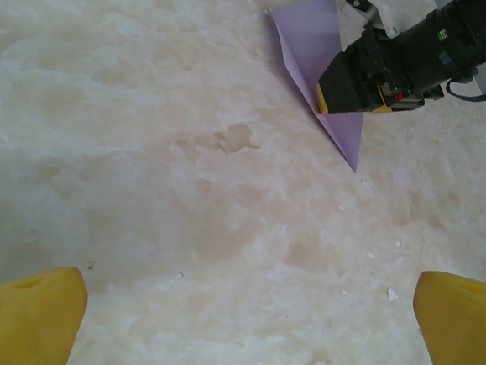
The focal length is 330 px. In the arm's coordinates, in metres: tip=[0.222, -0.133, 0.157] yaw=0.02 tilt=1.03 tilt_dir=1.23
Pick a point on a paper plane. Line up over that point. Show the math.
Paper plane: at (307, 55)
Going straight down, the gripper lands at: (131, 311)
Error right in the picture: about 0.153 m
Error up in the picture: about 0.282 m
Picture right, in the arm's axes = (cos(yaw), sin(yaw)) = (cos(0.02), sin(0.02)) = (1.000, 0.020)
Picture up, in the arm's axes = (-sin(yaw), cos(yaw)) = (-0.020, 1.000)
Move = error right * picture right + error up * picture up = 0.153 * (1.000, 0.020) + 0.282 * (-0.020, 1.000) = (0.147, 0.285) m
Goal = tip + move = (0.222, -0.133) + (0.147, 0.285) = (0.369, 0.152) m
Length of the move = sqrt(0.147^2 + 0.285^2) = 0.321 m
Already lined up (within 0.02 m)? 0.321 >= 0.02, so no
